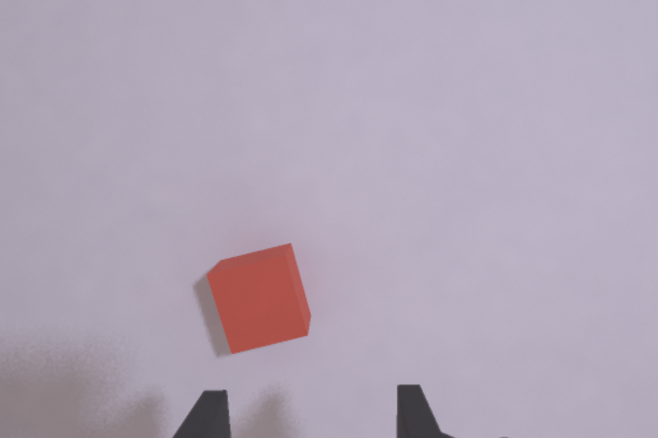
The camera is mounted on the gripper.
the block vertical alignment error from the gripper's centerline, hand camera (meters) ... up 0.008
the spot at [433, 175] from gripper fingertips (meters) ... 0.136
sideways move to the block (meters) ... left 0.026
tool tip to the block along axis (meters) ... 0.085
